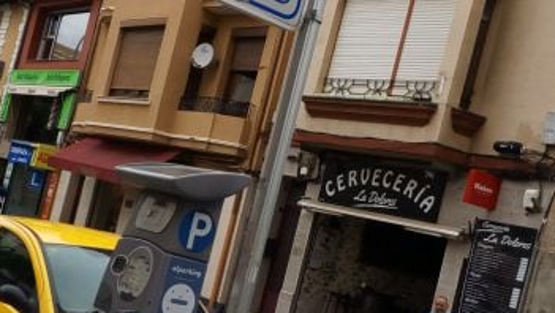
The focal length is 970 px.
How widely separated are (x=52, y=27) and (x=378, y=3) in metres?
16.1

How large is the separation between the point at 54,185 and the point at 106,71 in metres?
4.39

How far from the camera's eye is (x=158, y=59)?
73.8ft

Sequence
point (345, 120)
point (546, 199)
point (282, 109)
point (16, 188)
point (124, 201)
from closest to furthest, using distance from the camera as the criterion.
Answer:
point (282, 109) < point (546, 199) < point (345, 120) < point (124, 201) < point (16, 188)

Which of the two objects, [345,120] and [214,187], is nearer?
[214,187]

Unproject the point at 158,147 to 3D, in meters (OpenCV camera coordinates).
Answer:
(-2.75, -0.20, 22.25)

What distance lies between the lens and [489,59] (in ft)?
53.4

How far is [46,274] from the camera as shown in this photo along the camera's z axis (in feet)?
22.7

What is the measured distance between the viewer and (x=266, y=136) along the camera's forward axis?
66.8 ft

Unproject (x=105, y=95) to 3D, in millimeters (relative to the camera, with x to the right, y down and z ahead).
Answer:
(-4398, -1562, 24445)

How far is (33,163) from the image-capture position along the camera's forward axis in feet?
90.3

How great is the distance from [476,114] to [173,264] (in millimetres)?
12358

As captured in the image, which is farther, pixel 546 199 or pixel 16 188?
pixel 16 188

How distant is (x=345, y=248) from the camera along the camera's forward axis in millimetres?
18768

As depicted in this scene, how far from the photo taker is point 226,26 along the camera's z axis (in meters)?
22.2

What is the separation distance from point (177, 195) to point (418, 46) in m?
12.9

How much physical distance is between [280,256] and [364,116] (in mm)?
4101

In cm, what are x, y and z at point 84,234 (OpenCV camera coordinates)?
(-161, 65, 796)

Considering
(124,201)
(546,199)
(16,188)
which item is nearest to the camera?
(546,199)

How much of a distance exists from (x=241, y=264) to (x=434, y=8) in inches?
537

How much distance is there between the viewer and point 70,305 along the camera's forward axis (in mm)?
6683

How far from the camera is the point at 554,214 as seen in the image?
14569mm
